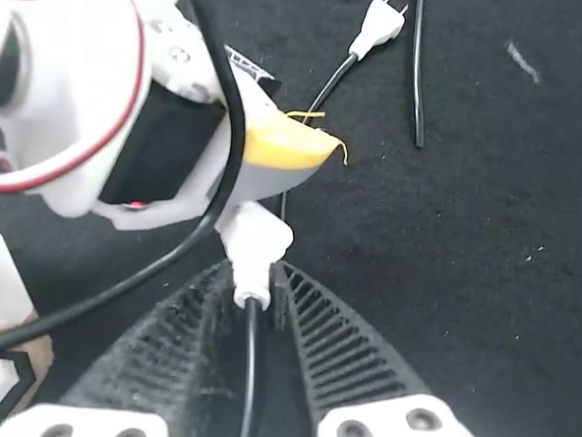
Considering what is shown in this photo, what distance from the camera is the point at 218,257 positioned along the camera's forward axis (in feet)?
0.73

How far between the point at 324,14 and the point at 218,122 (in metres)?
0.19

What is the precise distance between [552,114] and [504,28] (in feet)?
0.22

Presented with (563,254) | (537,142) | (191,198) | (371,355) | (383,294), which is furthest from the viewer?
(537,142)

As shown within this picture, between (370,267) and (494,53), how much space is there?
0.17 meters

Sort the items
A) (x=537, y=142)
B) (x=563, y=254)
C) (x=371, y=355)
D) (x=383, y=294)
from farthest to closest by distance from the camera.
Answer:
1. (x=537, y=142)
2. (x=563, y=254)
3. (x=383, y=294)
4. (x=371, y=355)

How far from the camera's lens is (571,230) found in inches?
10.10

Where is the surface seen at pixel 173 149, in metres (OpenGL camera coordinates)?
(-0.031, 0.018, -0.118)

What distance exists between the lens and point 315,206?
0.24m

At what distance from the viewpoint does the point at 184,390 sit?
0.08m

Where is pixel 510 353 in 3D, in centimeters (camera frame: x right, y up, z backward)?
(11.0, -6.8, -22.7)

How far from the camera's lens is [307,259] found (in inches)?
8.98

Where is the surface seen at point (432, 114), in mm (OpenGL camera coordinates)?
(84, 62, -269)

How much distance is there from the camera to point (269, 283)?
131 mm

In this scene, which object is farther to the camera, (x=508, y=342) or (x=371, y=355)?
(x=508, y=342)

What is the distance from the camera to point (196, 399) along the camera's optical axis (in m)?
0.09

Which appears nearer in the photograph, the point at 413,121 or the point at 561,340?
the point at 561,340

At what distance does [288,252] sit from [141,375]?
0.14m

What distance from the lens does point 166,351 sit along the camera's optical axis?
0.304 ft

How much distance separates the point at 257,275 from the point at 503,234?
17.4cm

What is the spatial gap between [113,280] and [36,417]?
14.2cm

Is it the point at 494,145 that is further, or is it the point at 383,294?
the point at 494,145

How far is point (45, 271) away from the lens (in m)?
0.21
